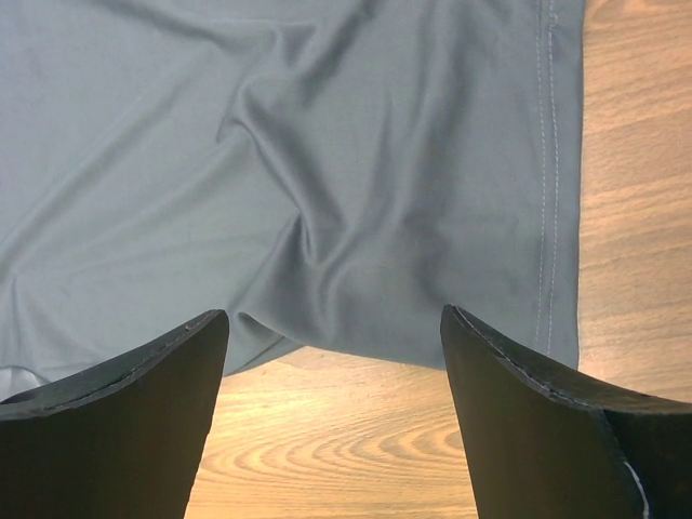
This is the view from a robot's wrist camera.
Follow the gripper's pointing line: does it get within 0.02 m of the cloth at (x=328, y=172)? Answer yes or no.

No.

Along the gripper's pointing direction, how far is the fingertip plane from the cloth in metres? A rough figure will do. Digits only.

0.13

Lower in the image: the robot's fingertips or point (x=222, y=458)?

Point (x=222, y=458).

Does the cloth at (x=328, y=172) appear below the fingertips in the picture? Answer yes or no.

No.

